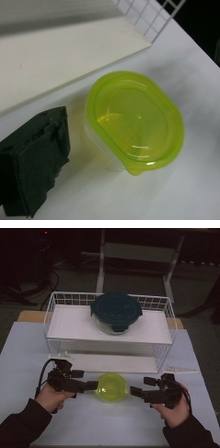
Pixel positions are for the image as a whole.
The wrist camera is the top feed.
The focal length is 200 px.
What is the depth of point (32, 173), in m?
0.07
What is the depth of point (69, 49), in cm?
25.1
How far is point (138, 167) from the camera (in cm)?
15.9
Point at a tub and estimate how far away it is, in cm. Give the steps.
Pixel: (135, 122)
Edges: (100, 78), (170, 161)
Span in pixels = √((170 - 100)² + (161 - 78)²) = 109 px
True span ≈ 10.1 cm
Distance from the camera = focal length × true span / span in pixels = 200 × 10.1 / 109 = 18.5 cm
